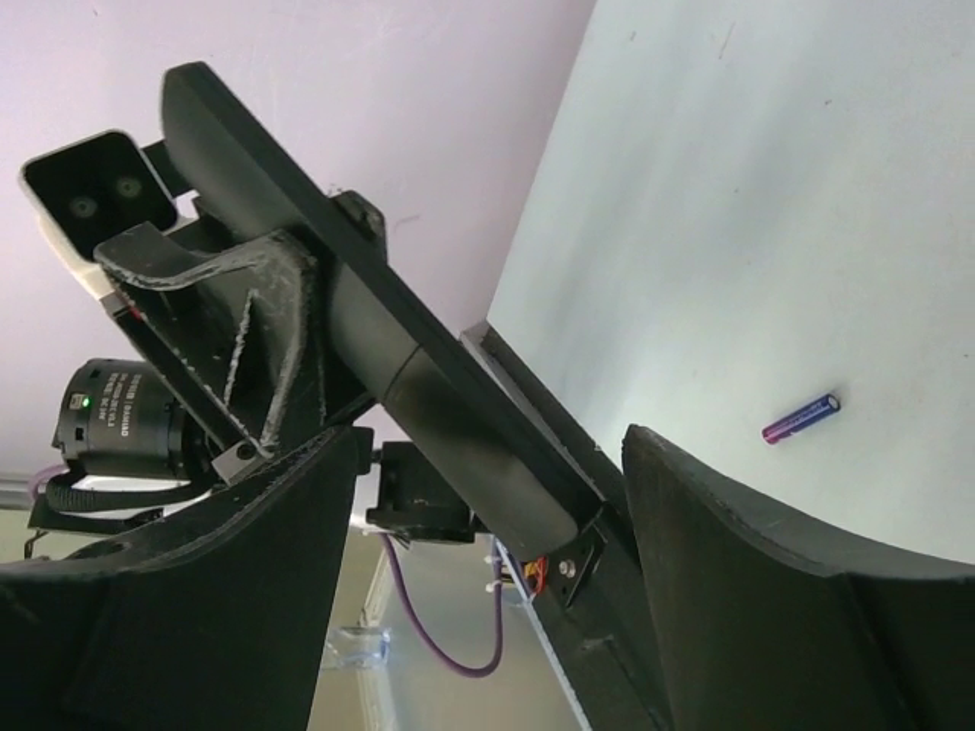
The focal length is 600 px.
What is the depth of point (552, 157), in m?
0.656
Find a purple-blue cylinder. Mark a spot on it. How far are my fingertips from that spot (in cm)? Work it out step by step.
Where the fingertips would meet: at (489, 436), depth ≈ 14.9 cm
Purple-blue cylinder: at (824, 407), depth ≈ 30.1 cm
Ahead = object depth - fingertip depth = 30.1 - 14.9 = 15.2 cm
Right of the fingertips ≈ 17.0 cm
Down from the fingertips ≈ 0.3 cm
Total distance = √(ahead² + right² + down²) = √(15.2² + 17.0² + 0.3²) = 22.8 cm
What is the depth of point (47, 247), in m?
0.617
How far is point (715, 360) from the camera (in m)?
0.385
